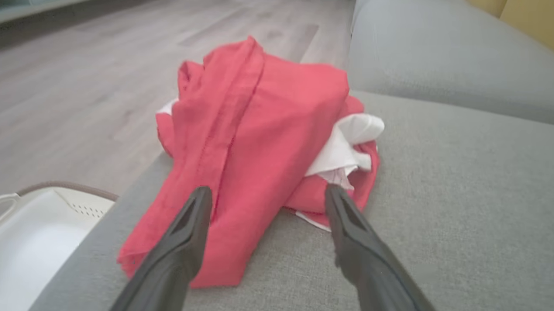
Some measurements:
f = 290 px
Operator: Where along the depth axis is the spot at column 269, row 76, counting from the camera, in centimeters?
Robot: Its depth is about 23.3 centimeters.
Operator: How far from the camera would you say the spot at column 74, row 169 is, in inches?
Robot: 31.3 inches or so.
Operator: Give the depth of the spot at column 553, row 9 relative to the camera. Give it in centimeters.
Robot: Its depth is about 97.4 centimeters.
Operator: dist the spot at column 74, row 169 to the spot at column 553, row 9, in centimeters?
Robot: Around 163.0 centimeters, point to point.
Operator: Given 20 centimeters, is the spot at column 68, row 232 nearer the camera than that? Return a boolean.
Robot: false
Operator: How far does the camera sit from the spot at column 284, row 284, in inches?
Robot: Estimated at 7.1 inches.
